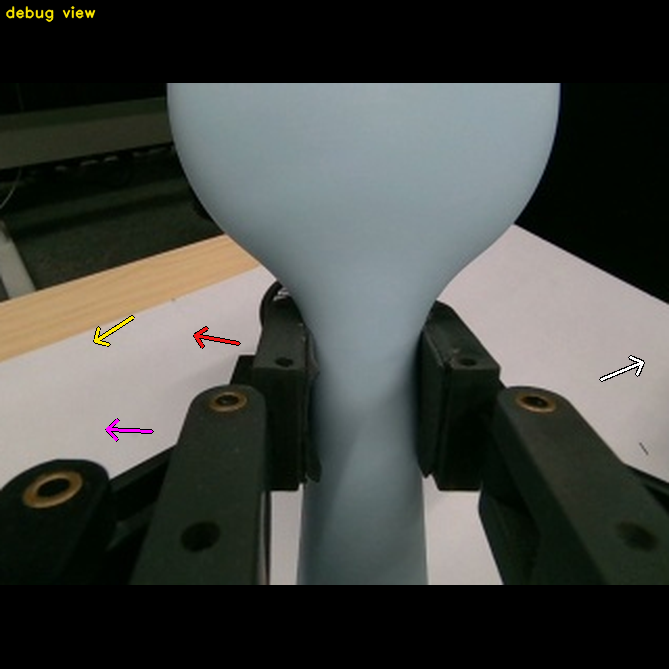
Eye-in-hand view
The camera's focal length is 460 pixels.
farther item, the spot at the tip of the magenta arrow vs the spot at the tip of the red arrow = spot at the tip of the red arrow
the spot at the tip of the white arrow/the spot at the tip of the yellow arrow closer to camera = spot at the tip of the yellow arrow
